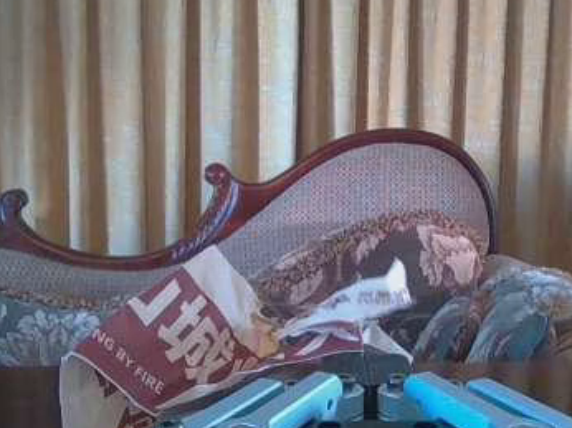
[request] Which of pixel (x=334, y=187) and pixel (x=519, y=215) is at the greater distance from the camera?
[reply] pixel (x=519, y=215)
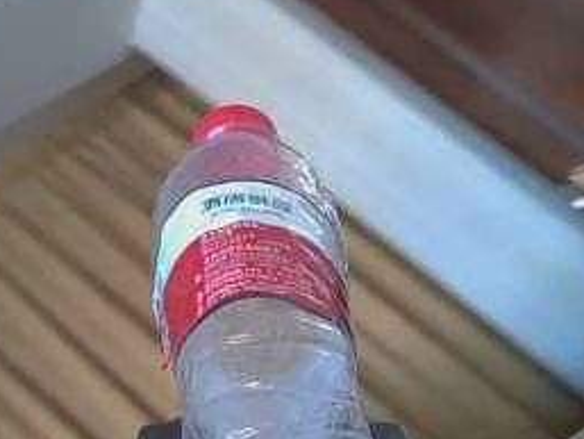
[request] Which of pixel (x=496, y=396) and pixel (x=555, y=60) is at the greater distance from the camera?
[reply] pixel (x=496, y=396)
